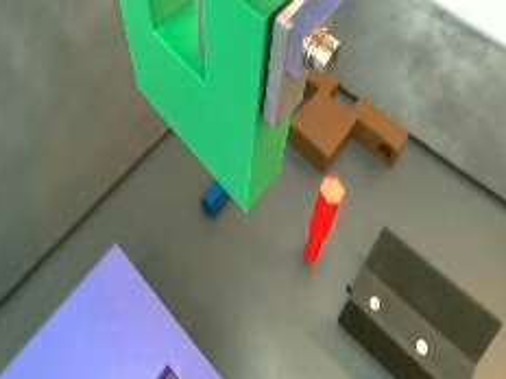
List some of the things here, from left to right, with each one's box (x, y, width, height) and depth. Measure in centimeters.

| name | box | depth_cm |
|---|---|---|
| brown block | [288, 72, 120, 100] | 44.0 |
| red peg | [305, 176, 40, 88] | 30.9 |

